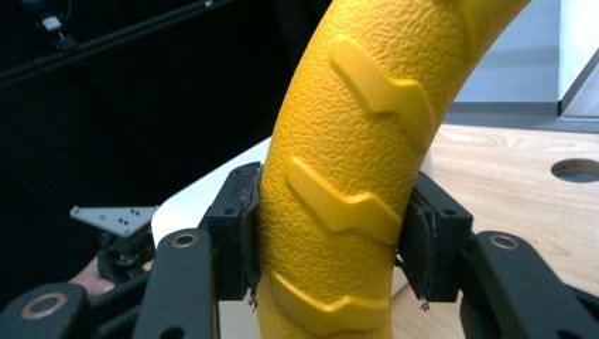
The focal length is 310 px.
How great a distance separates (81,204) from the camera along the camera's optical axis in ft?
3.824

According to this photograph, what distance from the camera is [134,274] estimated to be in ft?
1.237

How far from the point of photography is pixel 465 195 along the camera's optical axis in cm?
38.8

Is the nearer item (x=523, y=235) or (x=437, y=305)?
(x=437, y=305)

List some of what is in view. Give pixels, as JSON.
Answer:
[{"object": "ring", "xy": [353, 175]}]

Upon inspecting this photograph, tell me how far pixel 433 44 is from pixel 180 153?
1401 millimetres

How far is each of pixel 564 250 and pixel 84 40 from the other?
53.59 inches

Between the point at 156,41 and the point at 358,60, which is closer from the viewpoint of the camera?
the point at 358,60

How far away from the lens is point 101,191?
1199mm

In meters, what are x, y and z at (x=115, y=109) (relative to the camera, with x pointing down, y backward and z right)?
(-0.229, -1.172, -0.706)

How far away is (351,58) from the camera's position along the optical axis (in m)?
0.066

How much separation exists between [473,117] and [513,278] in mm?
1845

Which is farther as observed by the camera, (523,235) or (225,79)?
(225,79)

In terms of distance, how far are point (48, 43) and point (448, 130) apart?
48.65 inches

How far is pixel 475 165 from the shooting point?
42.7 centimetres

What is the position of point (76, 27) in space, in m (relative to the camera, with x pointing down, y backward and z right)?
(-0.483, -1.038, -0.756)

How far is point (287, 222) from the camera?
7.5cm

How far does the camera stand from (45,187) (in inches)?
42.97
